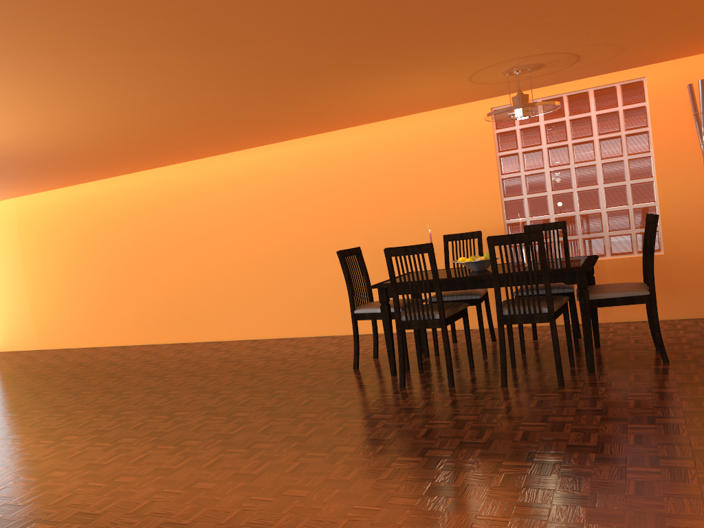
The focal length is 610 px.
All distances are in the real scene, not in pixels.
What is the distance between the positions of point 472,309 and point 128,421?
2721 millimetres

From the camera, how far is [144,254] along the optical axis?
6.31 meters

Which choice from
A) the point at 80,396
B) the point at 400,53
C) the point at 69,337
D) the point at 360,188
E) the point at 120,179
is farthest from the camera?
the point at 69,337

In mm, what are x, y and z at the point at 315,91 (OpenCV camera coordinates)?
(-205, -960, 3400)

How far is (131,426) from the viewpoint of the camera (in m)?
3.39

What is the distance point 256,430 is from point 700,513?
1.96 meters

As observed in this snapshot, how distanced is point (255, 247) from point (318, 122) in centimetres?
177

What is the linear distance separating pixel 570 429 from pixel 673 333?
184 cm

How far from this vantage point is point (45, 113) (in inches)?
123

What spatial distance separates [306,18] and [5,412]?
3.47 metres

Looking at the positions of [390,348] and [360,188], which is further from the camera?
[360,188]

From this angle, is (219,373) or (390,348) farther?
(219,373)

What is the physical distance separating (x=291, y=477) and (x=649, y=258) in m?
2.21

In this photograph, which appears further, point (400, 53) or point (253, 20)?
point (400, 53)

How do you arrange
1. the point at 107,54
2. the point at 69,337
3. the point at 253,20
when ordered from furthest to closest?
the point at 69,337 → the point at 107,54 → the point at 253,20

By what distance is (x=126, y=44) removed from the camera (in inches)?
88.9

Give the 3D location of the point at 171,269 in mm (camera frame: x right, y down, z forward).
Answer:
(-1832, 52, 6187)

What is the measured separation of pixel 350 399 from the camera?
11.0 ft

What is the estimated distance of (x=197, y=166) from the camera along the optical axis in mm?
5917

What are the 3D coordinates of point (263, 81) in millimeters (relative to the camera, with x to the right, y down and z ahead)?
(-440, -909, 3037)

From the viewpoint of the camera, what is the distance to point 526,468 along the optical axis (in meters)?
2.18

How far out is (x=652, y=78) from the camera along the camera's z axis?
13.9ft

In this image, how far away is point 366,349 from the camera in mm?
4676
